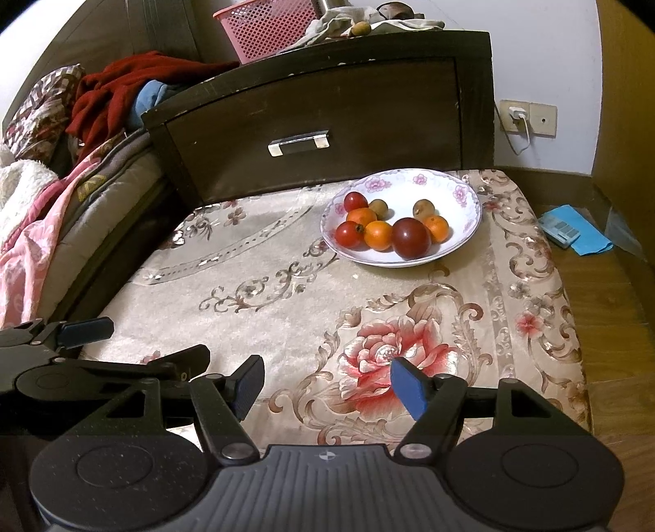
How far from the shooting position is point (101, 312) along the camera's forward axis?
37.2 cm

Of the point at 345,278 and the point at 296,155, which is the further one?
the point at 296,155

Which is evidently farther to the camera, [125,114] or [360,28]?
[125,114]

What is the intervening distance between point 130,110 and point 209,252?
13.65 inches

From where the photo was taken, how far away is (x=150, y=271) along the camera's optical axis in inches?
16.96

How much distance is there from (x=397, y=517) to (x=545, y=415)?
52 millimetres

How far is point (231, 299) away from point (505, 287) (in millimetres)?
301

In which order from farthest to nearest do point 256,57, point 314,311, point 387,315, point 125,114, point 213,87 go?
point 256,57 → point 125,114 → point 213,87 → point 314,311 → point 387,315

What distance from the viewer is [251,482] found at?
1.83 inches

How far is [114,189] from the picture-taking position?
15.42 inches

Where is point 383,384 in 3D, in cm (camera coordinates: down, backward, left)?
(7.8, -23.3, -4.4)

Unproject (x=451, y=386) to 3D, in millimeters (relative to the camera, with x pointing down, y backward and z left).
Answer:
(30, -85, -38)

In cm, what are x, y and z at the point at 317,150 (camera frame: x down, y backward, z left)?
(-20.1, -41.2, 1.8)

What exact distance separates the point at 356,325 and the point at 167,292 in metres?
0.281

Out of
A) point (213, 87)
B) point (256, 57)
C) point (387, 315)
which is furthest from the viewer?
point (256, 57)

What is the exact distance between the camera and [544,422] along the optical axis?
5.7 centimetres

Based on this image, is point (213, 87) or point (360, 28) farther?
point (213, 87)

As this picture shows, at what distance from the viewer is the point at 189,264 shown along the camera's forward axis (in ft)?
1.385

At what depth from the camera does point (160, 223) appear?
50.3cm

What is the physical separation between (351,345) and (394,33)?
0.357 m

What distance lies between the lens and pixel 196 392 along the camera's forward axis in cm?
8.0

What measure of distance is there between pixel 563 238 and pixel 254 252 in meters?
0.724

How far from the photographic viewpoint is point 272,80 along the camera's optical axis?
13.15 inches
